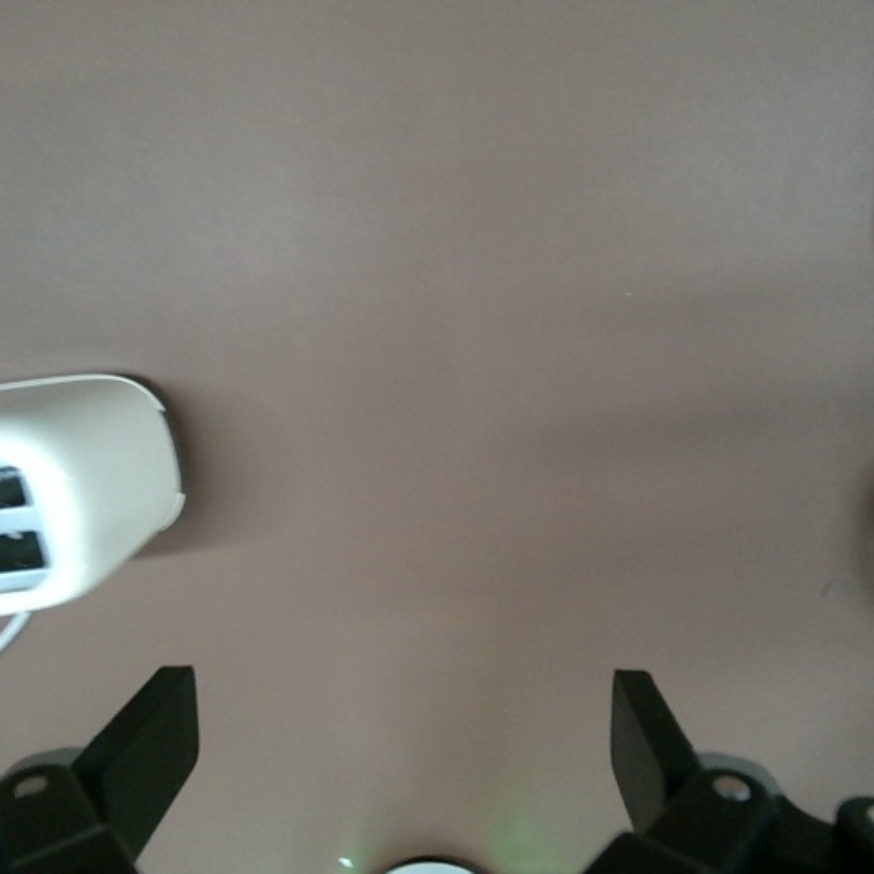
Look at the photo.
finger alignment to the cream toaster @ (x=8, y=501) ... 274 millimetres left / 0 millimetres up
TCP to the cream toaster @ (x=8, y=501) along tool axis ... 288 millimetres
